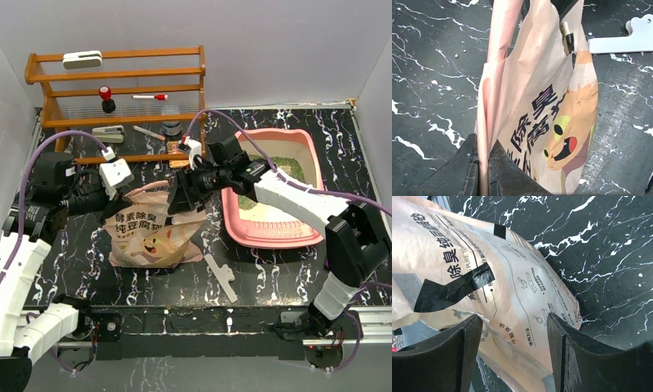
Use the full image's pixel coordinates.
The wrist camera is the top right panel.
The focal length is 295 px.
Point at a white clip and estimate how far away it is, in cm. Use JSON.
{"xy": [646, 35], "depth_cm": 38.1}
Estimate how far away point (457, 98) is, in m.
0.401
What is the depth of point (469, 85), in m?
0.403
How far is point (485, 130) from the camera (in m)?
0.110
